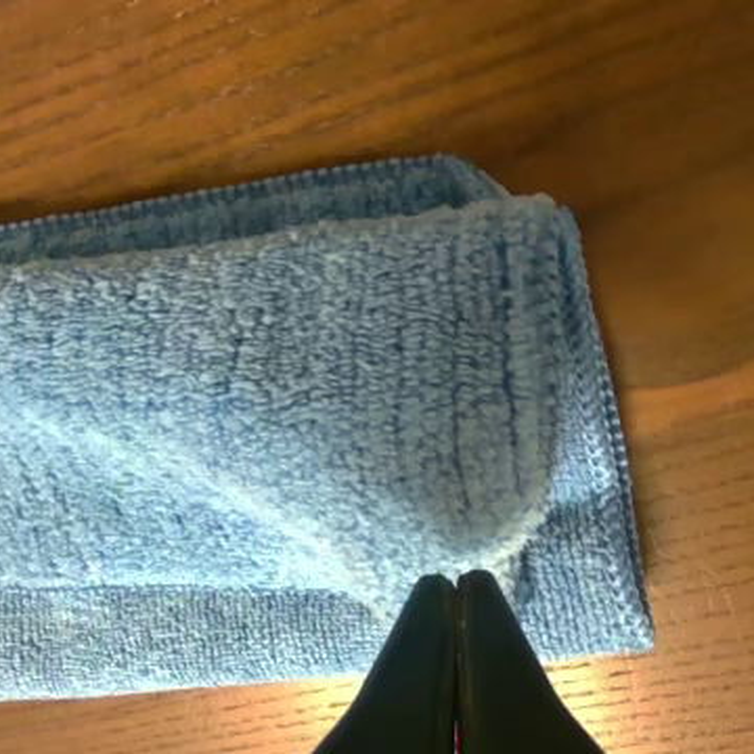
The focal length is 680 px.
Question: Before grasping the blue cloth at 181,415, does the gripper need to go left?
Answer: Yes

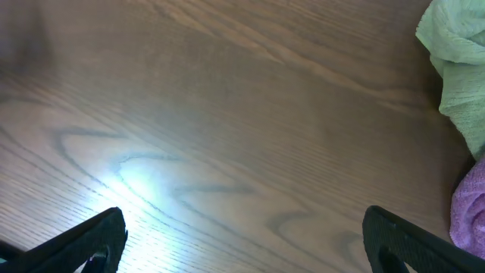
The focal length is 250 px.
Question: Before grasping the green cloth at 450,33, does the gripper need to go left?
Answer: No

